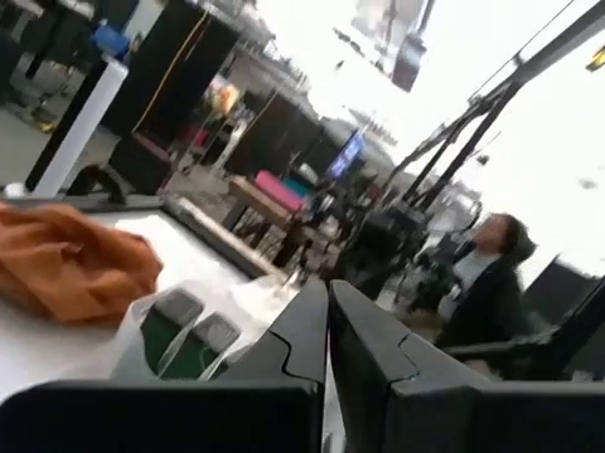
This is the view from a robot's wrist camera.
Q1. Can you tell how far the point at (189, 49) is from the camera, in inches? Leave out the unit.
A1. 153.3

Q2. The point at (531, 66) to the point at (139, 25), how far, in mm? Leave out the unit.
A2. 4141

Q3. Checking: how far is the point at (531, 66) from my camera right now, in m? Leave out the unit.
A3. 1.948

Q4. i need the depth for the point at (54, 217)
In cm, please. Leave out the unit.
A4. 37.1

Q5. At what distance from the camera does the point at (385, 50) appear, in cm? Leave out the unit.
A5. 453.1

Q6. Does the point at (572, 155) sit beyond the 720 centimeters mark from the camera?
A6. No.

